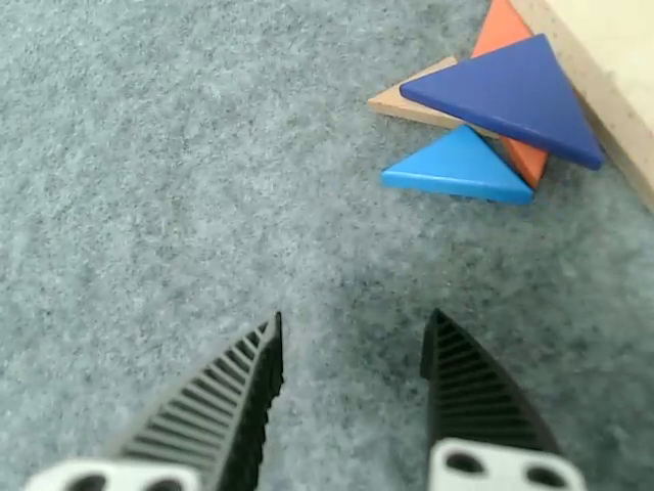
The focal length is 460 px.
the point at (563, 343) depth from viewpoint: 12.8 cm
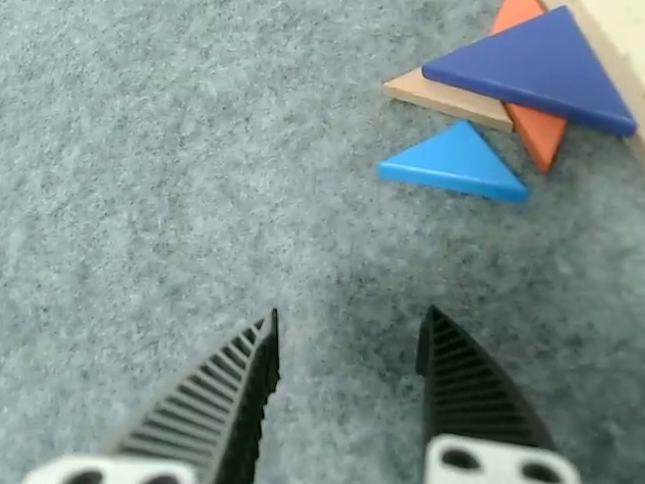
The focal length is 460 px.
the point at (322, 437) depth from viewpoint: 14.0 cm
